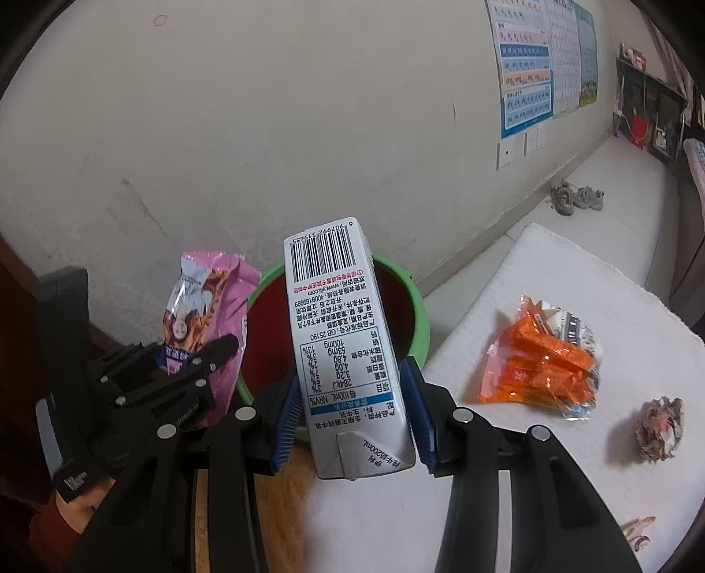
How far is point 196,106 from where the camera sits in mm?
244

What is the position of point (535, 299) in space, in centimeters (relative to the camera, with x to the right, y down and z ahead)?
(21.1, 0.2, 26.4)

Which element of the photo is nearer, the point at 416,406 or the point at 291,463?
the point at 416,406

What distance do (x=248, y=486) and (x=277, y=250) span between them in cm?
45.0

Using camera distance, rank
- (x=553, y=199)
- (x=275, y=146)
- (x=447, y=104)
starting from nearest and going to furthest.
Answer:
(x=275, y=146)
(x=447, y=104)
(x=553, y=199)

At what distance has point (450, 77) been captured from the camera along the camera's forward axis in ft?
1.264

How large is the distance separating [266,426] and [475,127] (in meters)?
0.695

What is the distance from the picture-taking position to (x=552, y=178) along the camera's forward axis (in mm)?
857

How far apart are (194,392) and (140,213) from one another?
0.328 m

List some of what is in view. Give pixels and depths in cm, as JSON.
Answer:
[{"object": "barcode panel", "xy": [323, 253], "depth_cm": 11.4}]

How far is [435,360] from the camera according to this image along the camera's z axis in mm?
266

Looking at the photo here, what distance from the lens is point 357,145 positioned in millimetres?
410

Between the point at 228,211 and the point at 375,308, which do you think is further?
the point at 228,211

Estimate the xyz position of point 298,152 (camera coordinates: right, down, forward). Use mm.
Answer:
(-85, -223, 371)

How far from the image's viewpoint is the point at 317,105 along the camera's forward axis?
1.086 feet

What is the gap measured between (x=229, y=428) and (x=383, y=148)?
19.37 inches

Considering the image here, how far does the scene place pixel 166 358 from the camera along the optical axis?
167 millimetres

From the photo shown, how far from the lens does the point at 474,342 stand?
0.863 ft
